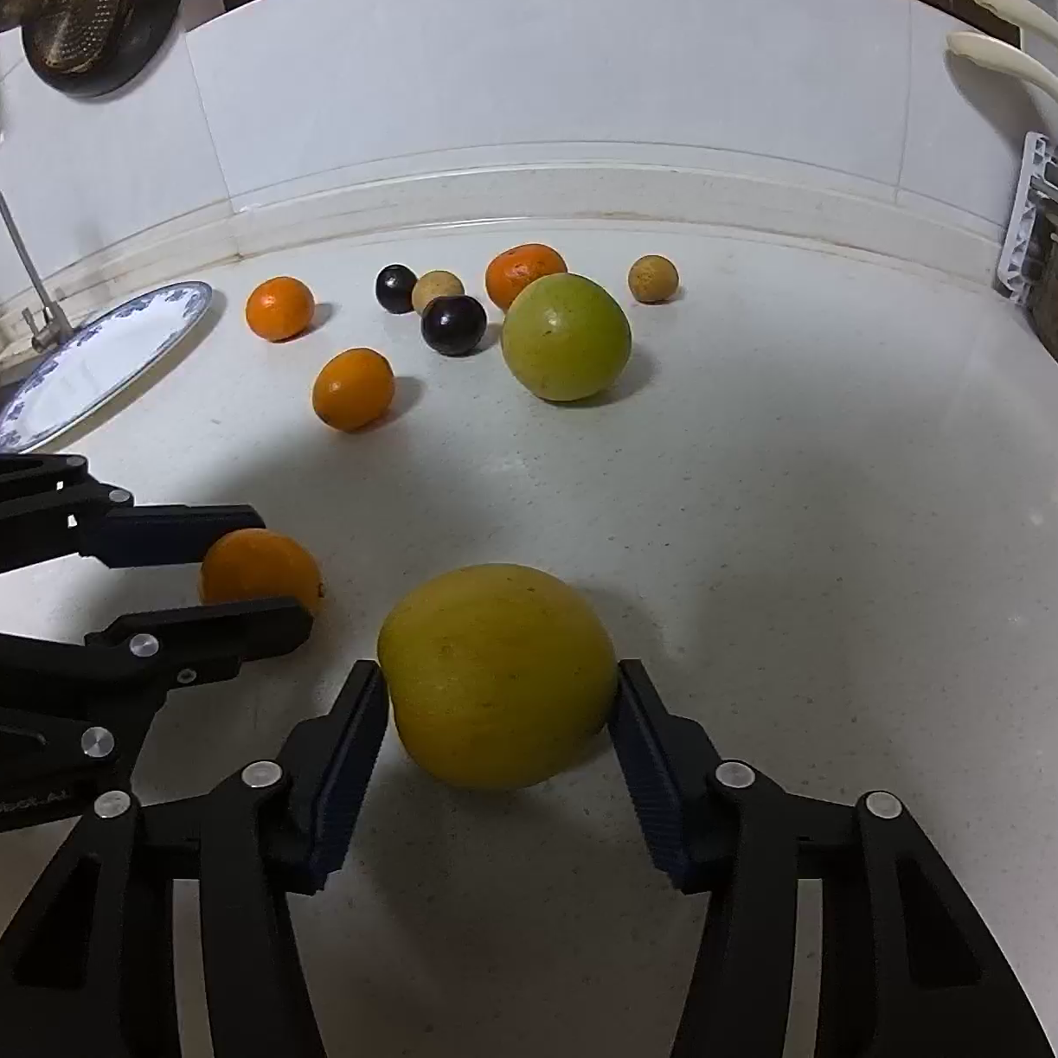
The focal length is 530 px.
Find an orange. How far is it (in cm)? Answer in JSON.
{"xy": [351, 392], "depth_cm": 19.7}
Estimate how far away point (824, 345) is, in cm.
22.7
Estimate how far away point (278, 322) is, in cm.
26.5
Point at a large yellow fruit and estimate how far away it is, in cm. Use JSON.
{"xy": [496, 661], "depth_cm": 9.3}
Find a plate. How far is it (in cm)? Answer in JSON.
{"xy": [135, 333], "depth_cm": 34.1}
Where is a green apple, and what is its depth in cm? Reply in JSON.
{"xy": [567, 337], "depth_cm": 17.9}
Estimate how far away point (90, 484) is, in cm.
13.1
